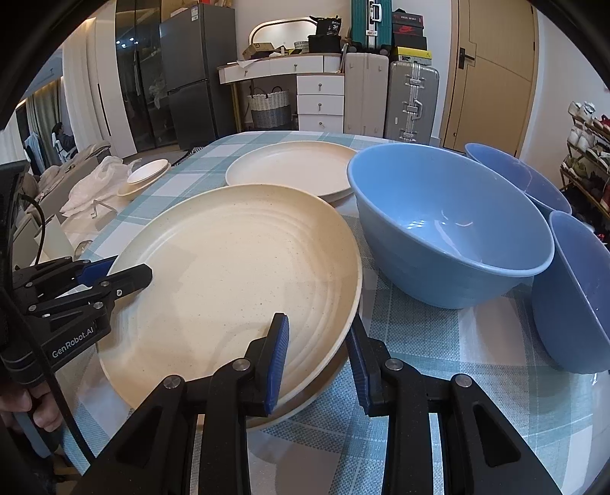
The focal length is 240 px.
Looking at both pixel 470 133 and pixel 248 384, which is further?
pixel 470 133

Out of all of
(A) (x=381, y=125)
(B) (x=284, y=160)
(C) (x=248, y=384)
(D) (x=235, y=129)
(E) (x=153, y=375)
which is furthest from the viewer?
(D) (x=235, y=129)

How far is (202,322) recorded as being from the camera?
0.497ft

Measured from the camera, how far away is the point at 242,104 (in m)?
1.819

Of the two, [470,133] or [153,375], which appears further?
[470,133]

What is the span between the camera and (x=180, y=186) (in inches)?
14.34

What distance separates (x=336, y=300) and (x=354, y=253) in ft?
0.099

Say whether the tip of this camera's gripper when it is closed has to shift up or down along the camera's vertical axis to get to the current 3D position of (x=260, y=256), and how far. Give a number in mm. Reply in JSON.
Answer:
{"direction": "up", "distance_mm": 41}

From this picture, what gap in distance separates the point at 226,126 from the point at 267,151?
2052 millimetres

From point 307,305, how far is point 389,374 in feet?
0.278

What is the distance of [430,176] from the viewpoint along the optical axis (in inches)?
8.79

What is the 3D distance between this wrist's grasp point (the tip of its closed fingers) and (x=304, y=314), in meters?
0.017

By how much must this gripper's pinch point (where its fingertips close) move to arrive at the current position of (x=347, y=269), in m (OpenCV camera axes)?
(0.019, -0.032, 0.014)

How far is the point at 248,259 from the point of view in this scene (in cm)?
18.1

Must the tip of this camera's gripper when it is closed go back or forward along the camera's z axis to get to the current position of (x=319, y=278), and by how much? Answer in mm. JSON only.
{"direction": "forward", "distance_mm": 28}

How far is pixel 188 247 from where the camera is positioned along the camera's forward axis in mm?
188

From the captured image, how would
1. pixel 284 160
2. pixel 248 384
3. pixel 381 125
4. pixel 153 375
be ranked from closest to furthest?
pixel 248 384 → pixel 153 375 → pixel 284 160 → pixel 381 125

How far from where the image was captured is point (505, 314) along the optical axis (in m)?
0.166

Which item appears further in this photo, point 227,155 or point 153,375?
point 227,155

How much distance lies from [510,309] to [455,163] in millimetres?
166

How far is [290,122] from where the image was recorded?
1.873m

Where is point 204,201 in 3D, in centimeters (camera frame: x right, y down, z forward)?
(-10.6, -5.8, 20.1)

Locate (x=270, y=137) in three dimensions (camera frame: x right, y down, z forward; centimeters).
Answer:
(-11.1, -31.1, 51.3)

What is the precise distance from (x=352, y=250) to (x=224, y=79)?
7.469ft

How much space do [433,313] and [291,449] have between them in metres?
0.151

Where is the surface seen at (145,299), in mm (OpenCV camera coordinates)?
(-141, 31, 155)

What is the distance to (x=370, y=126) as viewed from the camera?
5.352 ft
